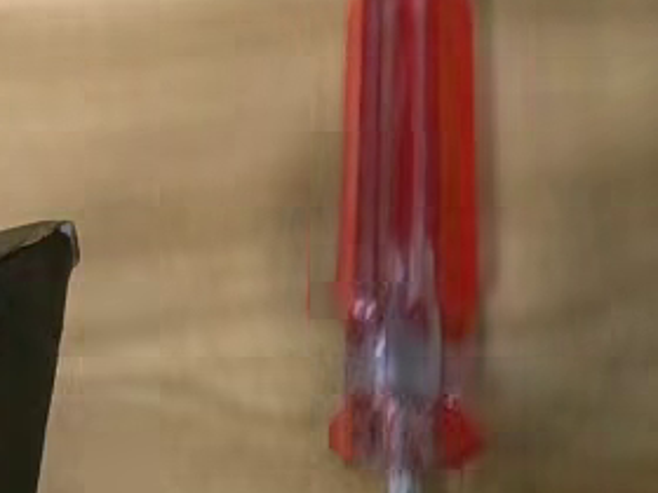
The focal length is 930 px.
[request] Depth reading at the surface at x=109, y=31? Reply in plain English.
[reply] I'd say 18.5 cm.
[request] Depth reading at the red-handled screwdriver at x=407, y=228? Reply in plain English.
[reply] I'd say 14.6 cm.
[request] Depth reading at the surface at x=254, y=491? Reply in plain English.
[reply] I'd say 14.9 cm.
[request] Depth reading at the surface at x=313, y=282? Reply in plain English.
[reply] I'd say 15.7 cm.
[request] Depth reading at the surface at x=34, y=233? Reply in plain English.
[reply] I'd say 9.7 cm.
